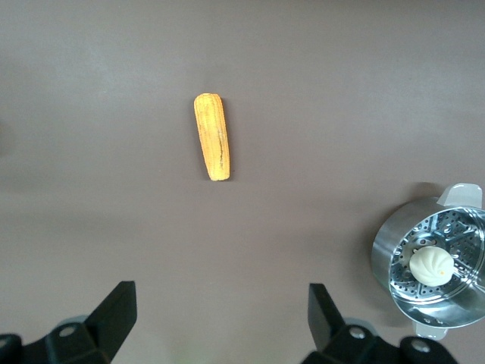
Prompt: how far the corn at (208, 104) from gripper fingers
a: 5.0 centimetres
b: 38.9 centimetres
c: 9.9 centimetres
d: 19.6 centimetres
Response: b: 38.9 centimetres

